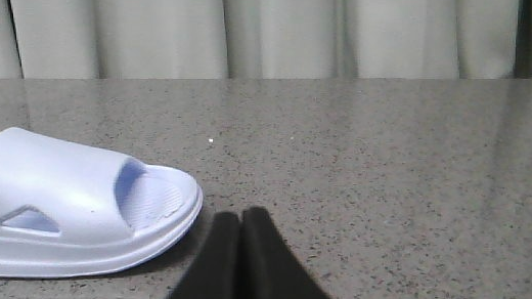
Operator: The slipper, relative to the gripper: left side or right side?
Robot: left
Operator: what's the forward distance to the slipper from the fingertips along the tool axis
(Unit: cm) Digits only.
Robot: 13.0
